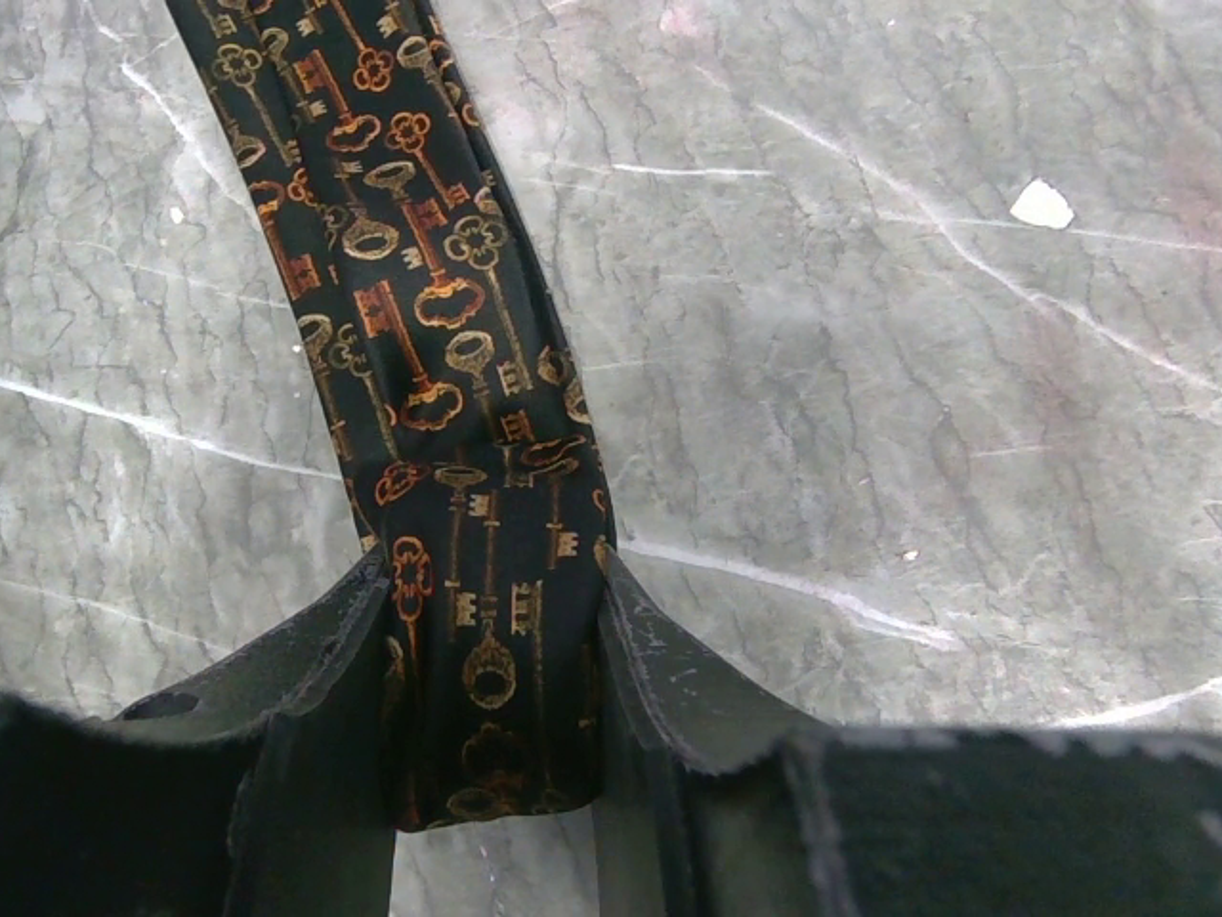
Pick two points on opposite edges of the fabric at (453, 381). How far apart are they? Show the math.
Actual size ≈ 5.0 cm
Endpoints: (327, 416), (568, 350)
Apparent size = √((568 - 327)² + (416 - 350)²) = 250 px
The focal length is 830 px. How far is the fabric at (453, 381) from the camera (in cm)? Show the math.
Depth = focal length × actual size / apparent size = 830 × 5.0 / 250 = 16.6 cm
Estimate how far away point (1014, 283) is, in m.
0.148
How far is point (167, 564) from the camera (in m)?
0.175
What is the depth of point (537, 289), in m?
0.162
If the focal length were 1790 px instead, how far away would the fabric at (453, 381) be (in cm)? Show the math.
Depth = focal length × actual size / apparent size = 1790 × 5.0 / 250 = 35.8 cm
